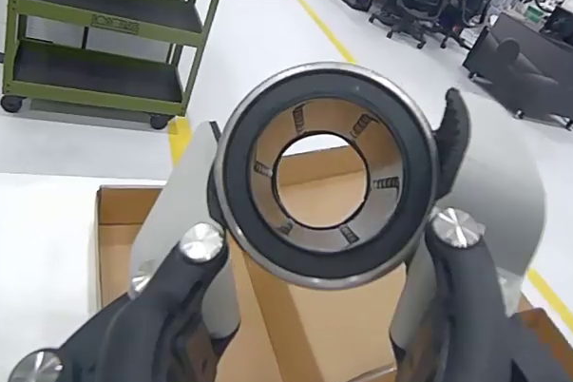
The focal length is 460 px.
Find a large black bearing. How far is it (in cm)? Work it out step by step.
Location: (356, 105)
Endpoints: (285, 279), (365, 69)
Apparent size = √((365 − 285)² + (279 − 69)²) = 225 px
True size ≈ 5.2 cm
Depth = focal length × true size / apparent size = 460 × 5.2 / 225 = 10.6 cm
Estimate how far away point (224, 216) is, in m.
0.105
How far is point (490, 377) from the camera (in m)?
0.065
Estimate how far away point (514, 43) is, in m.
3.295
